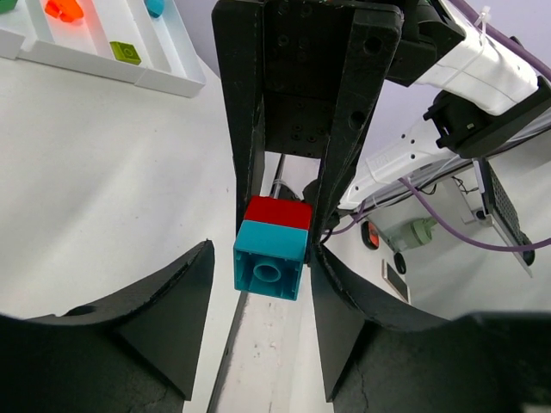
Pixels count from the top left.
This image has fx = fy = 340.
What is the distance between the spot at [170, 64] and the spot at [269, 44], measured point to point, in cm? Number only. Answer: 54.3
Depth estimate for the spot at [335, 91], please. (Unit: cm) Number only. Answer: 17.8
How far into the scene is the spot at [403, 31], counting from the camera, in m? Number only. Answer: 0.231
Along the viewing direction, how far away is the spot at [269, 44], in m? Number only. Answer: 0.161
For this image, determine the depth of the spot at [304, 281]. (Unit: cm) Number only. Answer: 67.1
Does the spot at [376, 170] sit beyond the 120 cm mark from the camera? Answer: no
